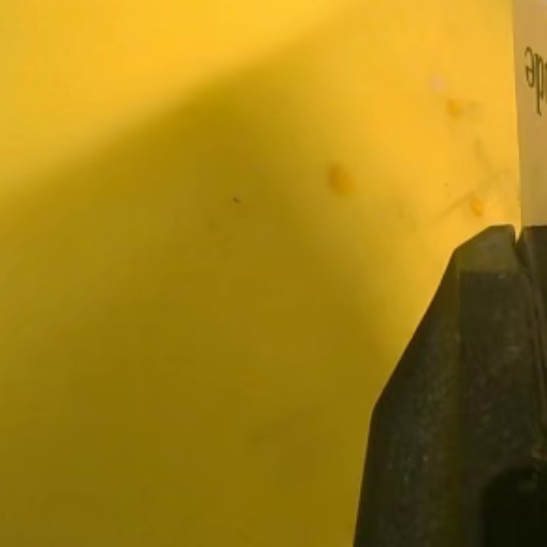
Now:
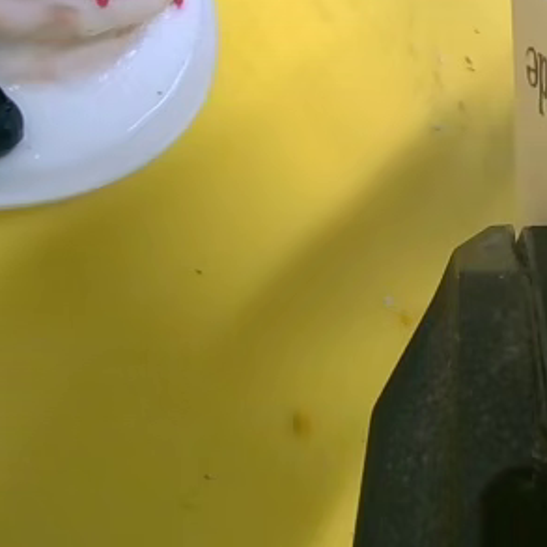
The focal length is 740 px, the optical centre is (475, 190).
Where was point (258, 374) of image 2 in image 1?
[296, 105]
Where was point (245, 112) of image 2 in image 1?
out of view
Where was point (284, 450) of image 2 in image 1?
[317, 190]
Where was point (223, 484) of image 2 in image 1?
[250, 202]
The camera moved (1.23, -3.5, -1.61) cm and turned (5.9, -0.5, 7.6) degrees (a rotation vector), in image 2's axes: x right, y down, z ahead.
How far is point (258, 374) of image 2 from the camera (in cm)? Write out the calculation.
Match in image 1: (296, 105)
Lens distortion: small
Corrected for the turn = (296, 105) rotated by (-5.9, 0.5, -7.6) degrees = (299, 205)
Parallax in y = 205 − 374 = -169 px
Pixels from centre = 205 − 190 = 15 px
Depth = (focal length × move down − pixels from centre × move ahead) / parallax = (740 × (-3.5) − 15 × (-1.61)) / (-169) = (-2590 − (-24.15)) / (-169) = -2565.85 / (-169) = 15.2 cm
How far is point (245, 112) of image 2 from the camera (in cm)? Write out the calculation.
Match in image 1: out of view, so can't triangulate
Estimated depth ≈ 18.5 cm
